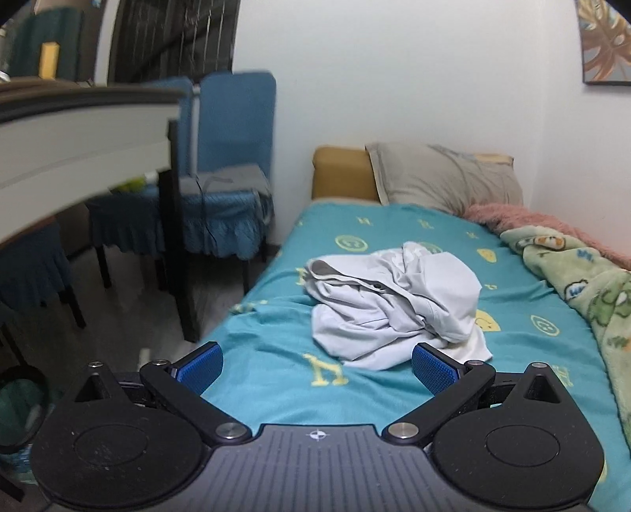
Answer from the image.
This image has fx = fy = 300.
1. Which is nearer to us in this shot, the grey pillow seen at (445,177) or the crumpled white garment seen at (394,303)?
The crumpled white garment.
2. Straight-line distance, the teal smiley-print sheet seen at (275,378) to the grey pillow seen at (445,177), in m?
0.977m.
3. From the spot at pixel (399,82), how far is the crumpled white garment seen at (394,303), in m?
1.119m.
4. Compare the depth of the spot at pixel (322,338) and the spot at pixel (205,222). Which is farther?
The spot at pixel (205,222).
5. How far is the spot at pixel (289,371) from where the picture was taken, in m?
0.336m.
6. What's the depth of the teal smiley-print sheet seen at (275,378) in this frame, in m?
0.326m.
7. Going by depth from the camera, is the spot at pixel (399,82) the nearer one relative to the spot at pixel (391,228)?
No.
